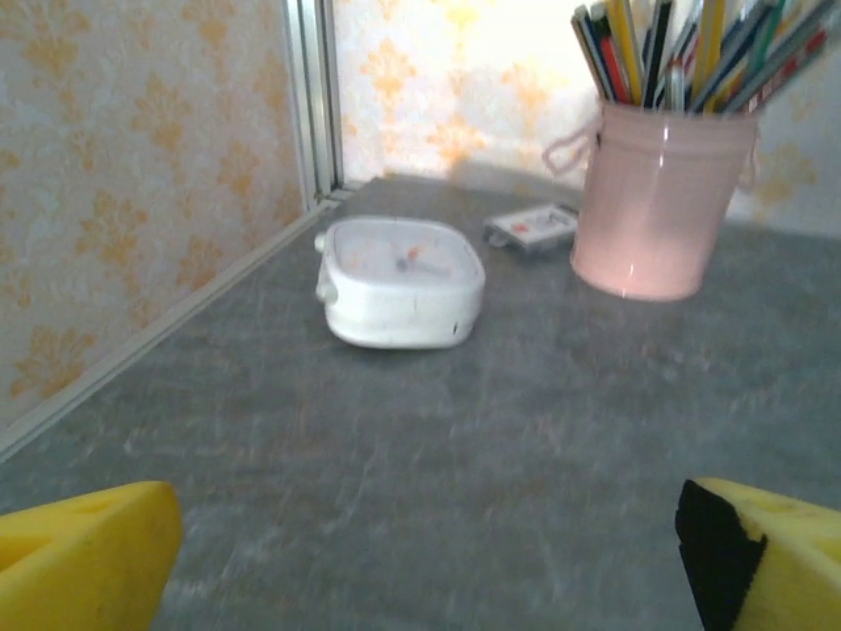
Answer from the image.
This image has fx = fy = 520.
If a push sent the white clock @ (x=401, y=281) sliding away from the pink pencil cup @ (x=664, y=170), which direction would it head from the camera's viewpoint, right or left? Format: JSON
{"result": "left"}
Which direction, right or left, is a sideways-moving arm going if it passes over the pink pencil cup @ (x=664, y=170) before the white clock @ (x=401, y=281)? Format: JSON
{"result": "left"}
